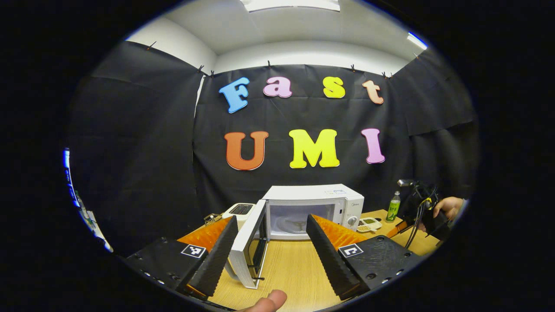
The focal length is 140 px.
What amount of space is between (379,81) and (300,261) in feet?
5.373

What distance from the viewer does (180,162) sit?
0.809 metres

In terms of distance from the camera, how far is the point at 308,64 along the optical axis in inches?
36.83

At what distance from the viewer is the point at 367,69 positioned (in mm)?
892

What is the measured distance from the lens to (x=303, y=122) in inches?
36.71

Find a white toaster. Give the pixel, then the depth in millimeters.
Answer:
(239, 210), 563 millimeters

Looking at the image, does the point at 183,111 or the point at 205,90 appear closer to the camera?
the point at 183,111

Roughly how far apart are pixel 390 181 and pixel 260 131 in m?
1.096

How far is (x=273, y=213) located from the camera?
567 mm

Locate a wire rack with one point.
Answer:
(211,218)

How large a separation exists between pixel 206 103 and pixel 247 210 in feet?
3.302

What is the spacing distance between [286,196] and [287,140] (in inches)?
19.93

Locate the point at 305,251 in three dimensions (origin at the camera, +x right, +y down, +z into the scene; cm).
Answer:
(11.9, 41.9, 42.9)

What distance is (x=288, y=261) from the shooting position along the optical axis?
362 millimetres

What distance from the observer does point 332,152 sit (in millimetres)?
891

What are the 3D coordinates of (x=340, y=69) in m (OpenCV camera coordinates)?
(0.589, -0.931, 0.913)

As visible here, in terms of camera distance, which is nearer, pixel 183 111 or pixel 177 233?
pixel 177 233

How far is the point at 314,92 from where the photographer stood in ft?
3.064
